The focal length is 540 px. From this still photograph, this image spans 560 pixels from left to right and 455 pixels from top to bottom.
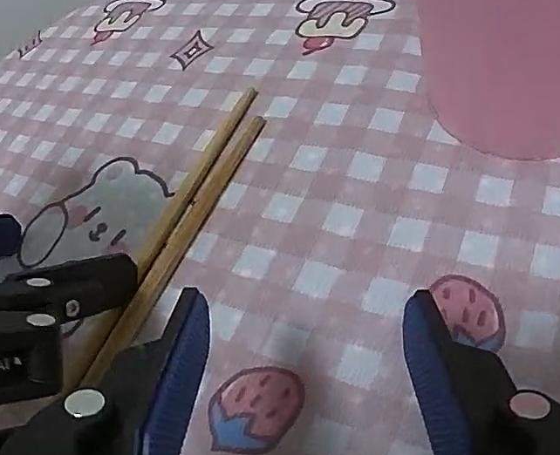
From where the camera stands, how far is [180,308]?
116mm

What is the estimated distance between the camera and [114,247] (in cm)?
21.0

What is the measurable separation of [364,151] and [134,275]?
97 mm

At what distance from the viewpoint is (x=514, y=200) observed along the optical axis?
0.173 metres

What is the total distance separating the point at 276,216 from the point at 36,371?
0.106 metres

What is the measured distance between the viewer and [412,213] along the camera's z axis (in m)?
0.182

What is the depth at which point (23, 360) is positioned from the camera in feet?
0.385

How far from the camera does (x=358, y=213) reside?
7.41 inches

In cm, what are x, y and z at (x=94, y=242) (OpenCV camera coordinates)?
(-7.7, 0.7, 21.5)

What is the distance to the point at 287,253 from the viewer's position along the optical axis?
0.187 m

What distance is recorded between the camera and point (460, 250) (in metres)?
0.169

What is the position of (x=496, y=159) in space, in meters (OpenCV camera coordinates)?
(0.079, -0.024, 0.185)

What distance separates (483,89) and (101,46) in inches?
9.42

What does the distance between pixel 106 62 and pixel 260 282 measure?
0.188m

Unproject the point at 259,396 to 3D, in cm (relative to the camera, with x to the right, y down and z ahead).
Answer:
(-0.6, 5.2, 16.0)

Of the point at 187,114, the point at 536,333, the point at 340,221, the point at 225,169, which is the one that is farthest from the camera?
the point at 187,114

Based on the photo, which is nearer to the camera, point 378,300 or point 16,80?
point 378,300

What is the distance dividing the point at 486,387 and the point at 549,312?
74mm

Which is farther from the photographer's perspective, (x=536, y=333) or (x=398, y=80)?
(x=398, y=80)

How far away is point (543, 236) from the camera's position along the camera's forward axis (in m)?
0.162

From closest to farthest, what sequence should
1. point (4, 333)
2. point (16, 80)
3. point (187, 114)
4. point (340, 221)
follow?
point (4, 333)
point (340, 221)
point (187, 114)
point (16, 80)

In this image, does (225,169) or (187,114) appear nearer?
(225,169)

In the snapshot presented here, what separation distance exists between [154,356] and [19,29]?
1.605m
